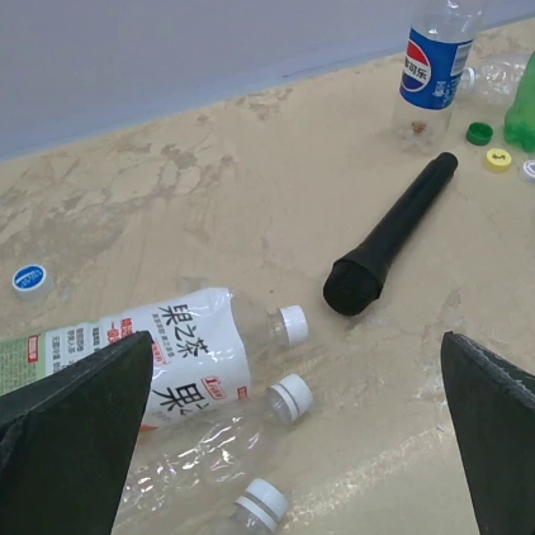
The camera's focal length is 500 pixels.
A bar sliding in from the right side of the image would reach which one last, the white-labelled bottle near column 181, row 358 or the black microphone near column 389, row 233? the white-labelled bottle
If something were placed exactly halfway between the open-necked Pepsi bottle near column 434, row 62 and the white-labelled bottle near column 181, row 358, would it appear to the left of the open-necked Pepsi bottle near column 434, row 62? yes
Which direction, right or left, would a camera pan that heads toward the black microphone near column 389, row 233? right
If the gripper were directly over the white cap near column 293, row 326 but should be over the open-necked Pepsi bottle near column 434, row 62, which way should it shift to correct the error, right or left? right
